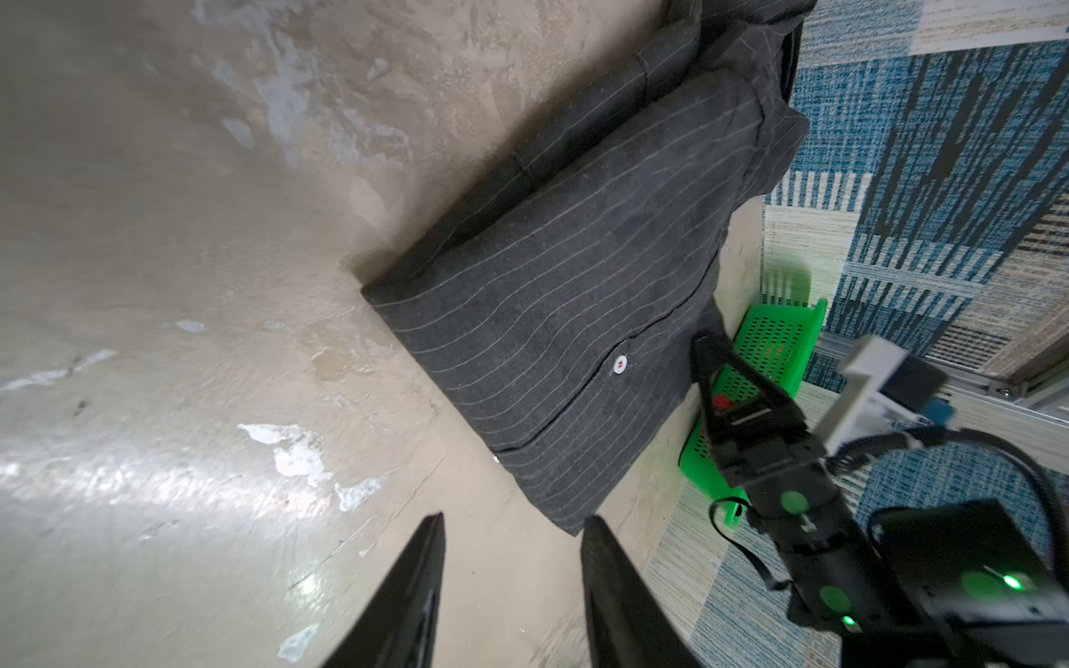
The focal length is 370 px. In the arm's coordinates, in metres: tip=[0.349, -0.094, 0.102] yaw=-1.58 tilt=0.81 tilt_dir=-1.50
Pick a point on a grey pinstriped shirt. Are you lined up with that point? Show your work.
Grey pinstriped shirt: pixel (554, 286)
Spot straight below the gripper: (348, 394)
Error right in the image: about 0.084 m
Error up in the image: about 0.031 m
Image right, in the arm's axes = (cos(yaw), sin(yaw)) = (cos(-1.58), sin(-1.58)) = (-0.009, -1.000)
Image up, in the arm's axes = (-sin(yaw), cos(yaw)) = (1.000, -0.009)
Move = error right * image right + error up * image up = 0.084 * (-0.009, -1.000) + 0.031 * (1.000, -0.009) = (0.030, -0.084) m
New position = tip + move = (0.349, -0.094) + (0.030, -0.084) = (0.379, -0.178) m
Length of the move = sqrt(0.030^2 + (-0.084)^2) = 0.089 m
Lined up (within 0.02 m)? 0.089 >= 0.02, so no
